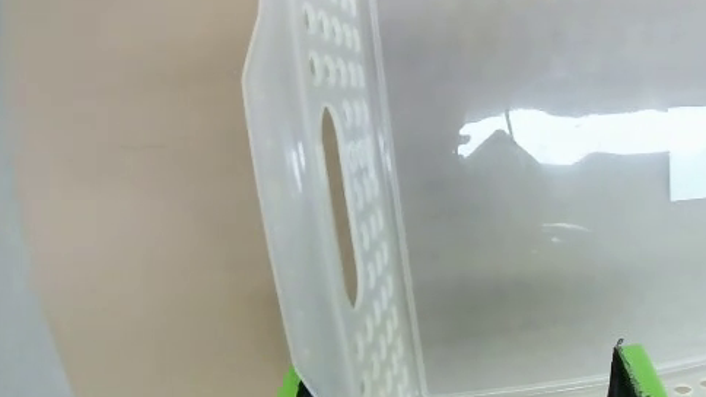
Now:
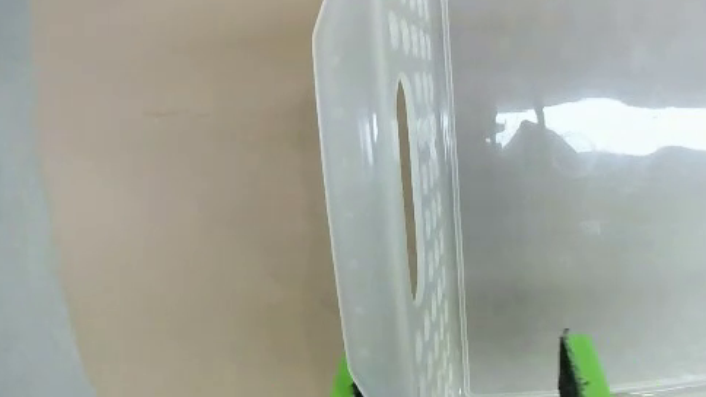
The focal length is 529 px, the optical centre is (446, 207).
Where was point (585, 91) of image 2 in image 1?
[511, 105]
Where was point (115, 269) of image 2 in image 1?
[94, 295]
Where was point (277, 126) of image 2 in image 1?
[232, 155]
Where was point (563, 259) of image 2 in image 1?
[503, 262]
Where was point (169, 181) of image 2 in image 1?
[138, 211]
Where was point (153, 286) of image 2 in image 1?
[129, 309]
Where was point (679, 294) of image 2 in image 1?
[618, 289]
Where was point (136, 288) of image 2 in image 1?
[114, 312]
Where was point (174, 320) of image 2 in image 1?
[150, 340]
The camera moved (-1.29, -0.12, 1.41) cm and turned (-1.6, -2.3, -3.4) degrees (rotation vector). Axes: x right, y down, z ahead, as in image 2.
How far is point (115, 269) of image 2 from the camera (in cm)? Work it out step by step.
Same point in image 1: (94, 295)
Lens distortion: too large to triangulate
Depth by eye ~ 18.8 cm
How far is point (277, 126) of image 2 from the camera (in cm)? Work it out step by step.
Same point in image 1: (232, 155)
Lens distortion: too large to triangulate
Depth by eye ~ 17.1 cm
